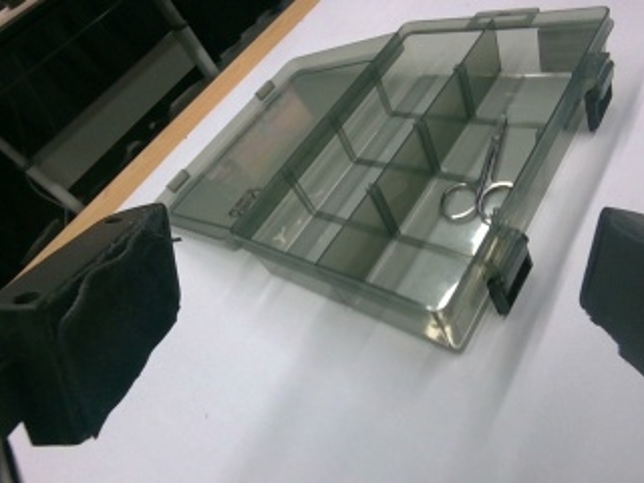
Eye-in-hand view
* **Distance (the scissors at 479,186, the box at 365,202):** 69 mm
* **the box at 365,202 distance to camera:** 211 mm
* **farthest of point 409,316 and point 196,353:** point 196,353
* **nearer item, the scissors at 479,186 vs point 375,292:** point 375,292
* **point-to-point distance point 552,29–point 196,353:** 273 mm
